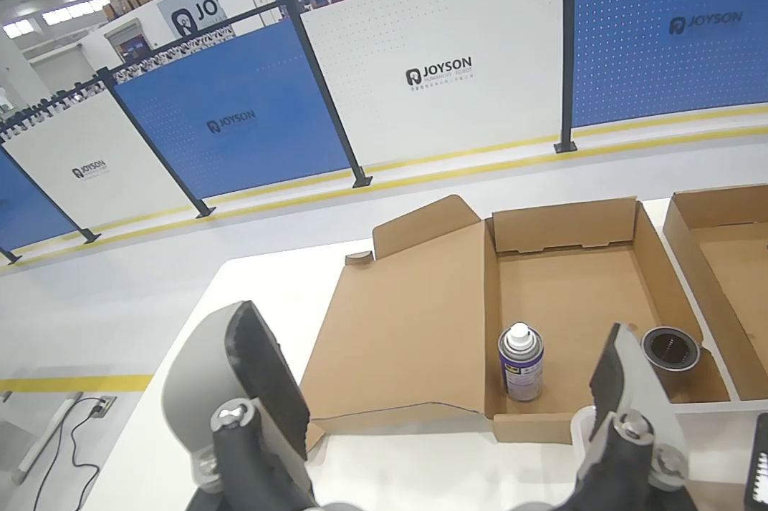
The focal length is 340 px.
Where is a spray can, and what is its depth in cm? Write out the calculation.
Location: (520, 345)
Edge pixels: (500, 361), (542, 361)
Apparent span = 542 - 500 = 42 px
Physical span ≈ 4.0 cm
Depth = focal length · physical span / apparent span = 340 · 4.0 / 42 = 32.4 cm
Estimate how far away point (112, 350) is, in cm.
183.8
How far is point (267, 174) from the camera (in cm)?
263.6
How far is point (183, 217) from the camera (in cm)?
286.8
